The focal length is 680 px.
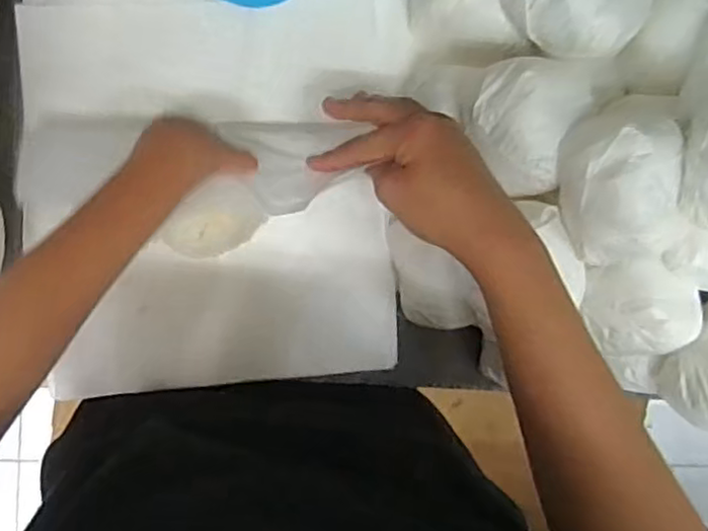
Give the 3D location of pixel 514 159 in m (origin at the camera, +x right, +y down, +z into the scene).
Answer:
(0.095, -0.066, 0.436)

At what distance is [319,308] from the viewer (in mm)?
496

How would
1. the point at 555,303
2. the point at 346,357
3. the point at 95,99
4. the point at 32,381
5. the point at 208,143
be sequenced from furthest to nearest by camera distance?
1. the point at 346,357
2. the point at 95,99
3. the point at 208,143
4. the point at 555,303
5. the point at 32,381

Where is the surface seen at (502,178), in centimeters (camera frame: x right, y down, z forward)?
(9.0, -5.4, 44.1)

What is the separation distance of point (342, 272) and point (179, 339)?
12.8cm

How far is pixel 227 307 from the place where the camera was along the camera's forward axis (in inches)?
18.88

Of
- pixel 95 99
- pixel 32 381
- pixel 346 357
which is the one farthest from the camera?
pixel 346 357

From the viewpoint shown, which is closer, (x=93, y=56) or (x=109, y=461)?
(x=109, y=461)

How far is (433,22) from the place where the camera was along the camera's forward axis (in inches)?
19.16

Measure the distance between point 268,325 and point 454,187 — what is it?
0.182 metres

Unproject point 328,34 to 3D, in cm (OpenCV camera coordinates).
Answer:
(-2.1, -16.5, 48.7)

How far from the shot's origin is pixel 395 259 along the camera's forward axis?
19.78 inches

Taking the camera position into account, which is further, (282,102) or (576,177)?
(282,102)

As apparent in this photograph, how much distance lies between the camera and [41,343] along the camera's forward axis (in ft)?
1.027

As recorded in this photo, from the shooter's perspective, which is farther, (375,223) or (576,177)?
(375,223)

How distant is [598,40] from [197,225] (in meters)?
0.276

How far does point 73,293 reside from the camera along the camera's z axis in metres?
0.326

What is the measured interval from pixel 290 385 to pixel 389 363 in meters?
0.095

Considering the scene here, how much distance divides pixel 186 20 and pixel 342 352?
0.262 m

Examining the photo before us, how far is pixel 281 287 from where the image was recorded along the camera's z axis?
0.482 m

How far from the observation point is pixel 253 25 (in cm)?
47.6

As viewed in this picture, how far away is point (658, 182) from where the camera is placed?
0.404 metres

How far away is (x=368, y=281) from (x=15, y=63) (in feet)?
0.953
